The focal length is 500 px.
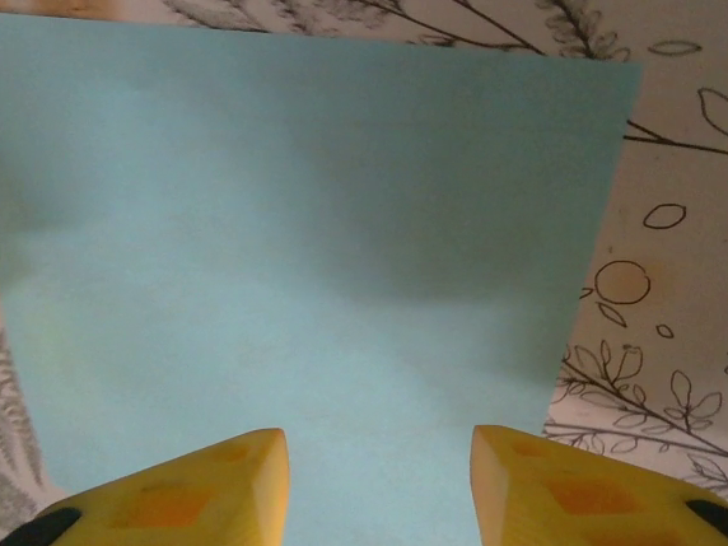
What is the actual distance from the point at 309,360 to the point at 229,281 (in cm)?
3.0

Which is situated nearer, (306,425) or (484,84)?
(484,84)

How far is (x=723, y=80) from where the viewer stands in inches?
2.81

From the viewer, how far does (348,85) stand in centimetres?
9.7

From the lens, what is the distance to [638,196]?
0.270ft

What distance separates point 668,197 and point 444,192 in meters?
0.04

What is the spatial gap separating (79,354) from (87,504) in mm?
129

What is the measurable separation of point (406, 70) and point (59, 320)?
0.499ft

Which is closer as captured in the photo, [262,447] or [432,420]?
[262,447]

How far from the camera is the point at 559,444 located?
0.263 ft

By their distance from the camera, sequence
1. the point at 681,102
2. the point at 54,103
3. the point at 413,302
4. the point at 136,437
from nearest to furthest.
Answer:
the point at 681,102
the point at 413,302
the point at 54,103
the point at 136,437

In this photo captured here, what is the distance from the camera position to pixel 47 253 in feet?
0.53

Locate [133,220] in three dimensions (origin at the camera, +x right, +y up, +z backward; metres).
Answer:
(-0.064, 0.015, -0.139)

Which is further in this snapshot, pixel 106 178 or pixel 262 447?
pixel 106 178

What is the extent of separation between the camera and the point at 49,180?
148 millimetres

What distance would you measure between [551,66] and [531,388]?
0.210 feet

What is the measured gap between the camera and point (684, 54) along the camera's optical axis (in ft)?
0.24

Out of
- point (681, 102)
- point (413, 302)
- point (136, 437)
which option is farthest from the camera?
point (136, 437)

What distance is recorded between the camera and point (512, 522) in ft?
0.23

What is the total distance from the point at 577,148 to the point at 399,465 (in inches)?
3.55

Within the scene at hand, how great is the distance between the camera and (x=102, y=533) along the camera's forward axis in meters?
0.06

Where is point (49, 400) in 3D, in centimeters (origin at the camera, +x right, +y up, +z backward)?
(-12.7, -5.1, -20.1)

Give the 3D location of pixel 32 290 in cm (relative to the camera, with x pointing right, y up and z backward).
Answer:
(-11.6, -0.6, -17.5)
